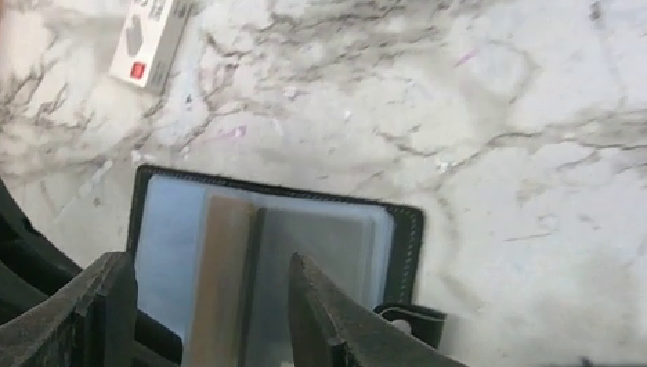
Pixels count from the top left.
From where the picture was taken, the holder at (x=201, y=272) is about 25.7 cm away.
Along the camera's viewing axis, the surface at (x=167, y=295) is 30.4 cm out.
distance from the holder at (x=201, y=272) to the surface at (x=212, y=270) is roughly 0.8 cm
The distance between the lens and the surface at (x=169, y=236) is 30.7 cm.
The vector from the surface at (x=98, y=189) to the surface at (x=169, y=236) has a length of 6.7 cm.
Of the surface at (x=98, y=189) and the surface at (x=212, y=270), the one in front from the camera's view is the surface at (x=212, y=270).
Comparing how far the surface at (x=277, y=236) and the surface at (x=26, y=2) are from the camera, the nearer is the surface at (x=277, y=236).
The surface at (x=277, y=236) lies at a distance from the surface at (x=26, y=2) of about 25.2 cm.
